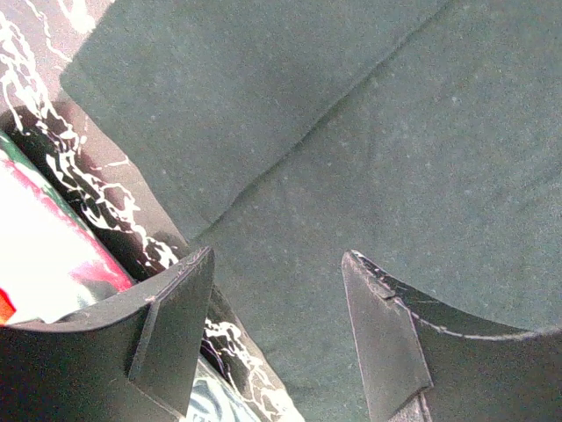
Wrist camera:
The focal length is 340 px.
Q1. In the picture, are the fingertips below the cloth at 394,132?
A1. Yes

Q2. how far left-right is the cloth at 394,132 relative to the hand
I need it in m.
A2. Right by 0.063 m

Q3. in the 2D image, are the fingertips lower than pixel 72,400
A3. No

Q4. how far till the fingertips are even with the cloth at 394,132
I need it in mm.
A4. 73 mm

